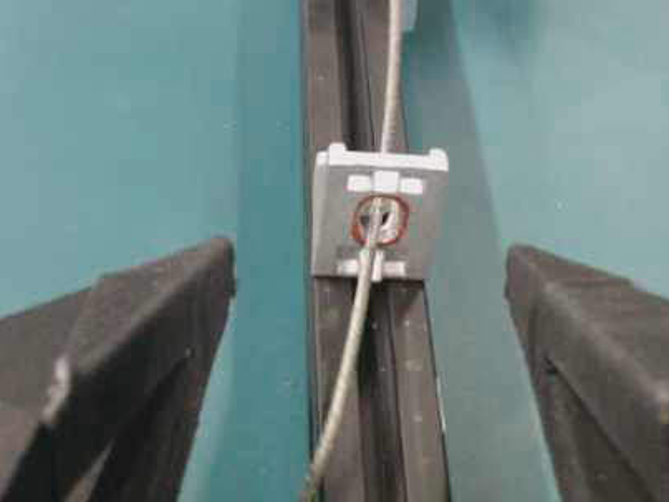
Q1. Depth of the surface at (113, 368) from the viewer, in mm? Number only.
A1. 97

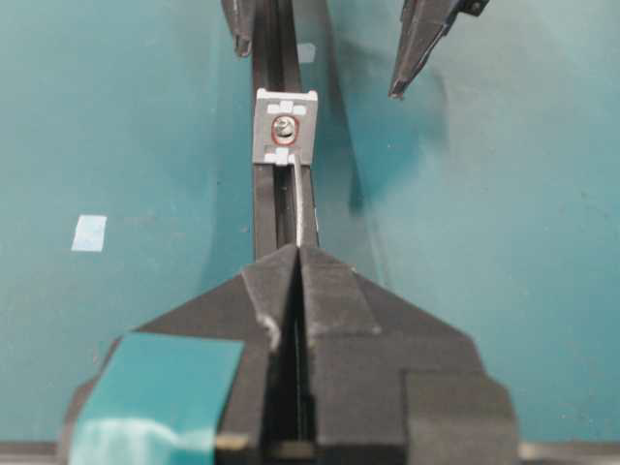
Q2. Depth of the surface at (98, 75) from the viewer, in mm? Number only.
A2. 308

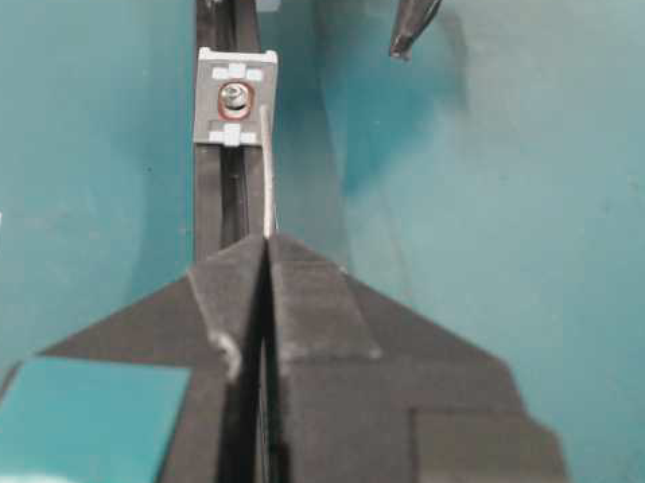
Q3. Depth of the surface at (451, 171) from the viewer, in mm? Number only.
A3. 288

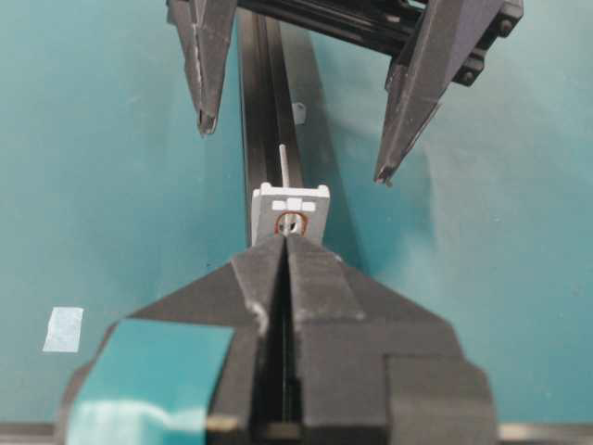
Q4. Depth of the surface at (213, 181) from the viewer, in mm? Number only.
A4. 266

